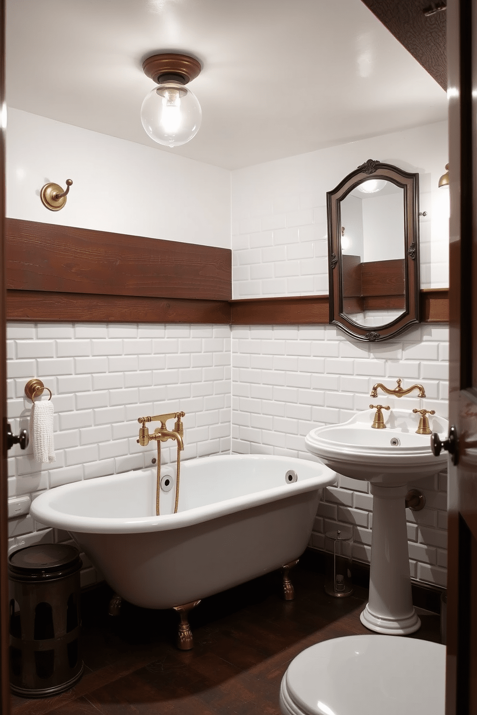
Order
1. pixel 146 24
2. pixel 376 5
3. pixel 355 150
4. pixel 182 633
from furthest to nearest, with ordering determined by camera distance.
pixel 355 150 > pixel 182 633 > pixel 146 24 > pixel 376 5

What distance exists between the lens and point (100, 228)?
3279 mm

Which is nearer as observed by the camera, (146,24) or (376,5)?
(376,5)

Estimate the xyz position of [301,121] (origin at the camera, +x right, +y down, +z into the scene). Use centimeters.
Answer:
(33, -125, 311)

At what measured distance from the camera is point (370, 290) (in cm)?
332

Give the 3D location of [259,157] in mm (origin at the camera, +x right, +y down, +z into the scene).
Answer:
(133, -1276, 3748)

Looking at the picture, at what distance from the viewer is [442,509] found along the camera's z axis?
10.1 ft

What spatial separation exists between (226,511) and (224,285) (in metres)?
1.80

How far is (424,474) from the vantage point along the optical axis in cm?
275

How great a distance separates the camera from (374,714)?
50.3 inches

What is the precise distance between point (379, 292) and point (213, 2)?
1797 mm

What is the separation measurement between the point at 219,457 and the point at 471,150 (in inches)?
117

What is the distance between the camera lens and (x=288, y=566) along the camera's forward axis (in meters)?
3.25

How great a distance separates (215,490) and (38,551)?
4.11 feet

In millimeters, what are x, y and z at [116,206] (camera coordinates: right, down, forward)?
(-699, -861, 3359)

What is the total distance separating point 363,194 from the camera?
3312mm

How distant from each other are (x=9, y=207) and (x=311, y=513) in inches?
87.7

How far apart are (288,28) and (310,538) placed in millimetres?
2849

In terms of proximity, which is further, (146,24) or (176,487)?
(176,487)

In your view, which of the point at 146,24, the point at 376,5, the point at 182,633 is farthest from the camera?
the point at 182,633

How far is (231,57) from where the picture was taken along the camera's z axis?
2.34 meters

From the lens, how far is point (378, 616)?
291cm

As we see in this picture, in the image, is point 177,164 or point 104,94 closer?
point 104,94
